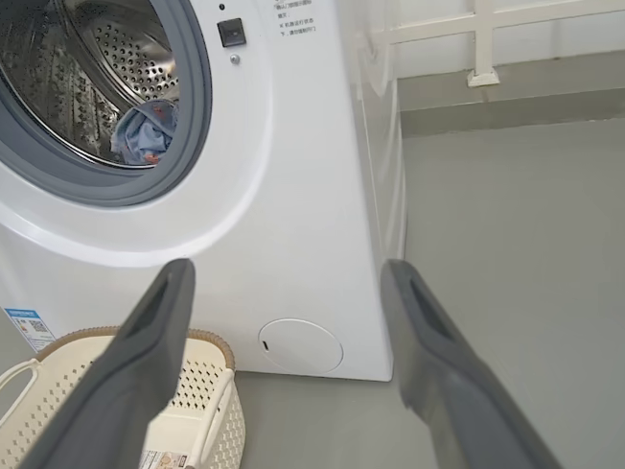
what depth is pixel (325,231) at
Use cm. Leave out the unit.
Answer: 45.8
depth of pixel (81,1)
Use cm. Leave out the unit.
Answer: 64.9
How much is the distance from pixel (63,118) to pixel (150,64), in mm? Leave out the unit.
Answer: 170
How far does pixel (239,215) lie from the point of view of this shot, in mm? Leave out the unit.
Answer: 469
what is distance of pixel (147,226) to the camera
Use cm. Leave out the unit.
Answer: 52.4
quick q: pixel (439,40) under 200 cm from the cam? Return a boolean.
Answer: True
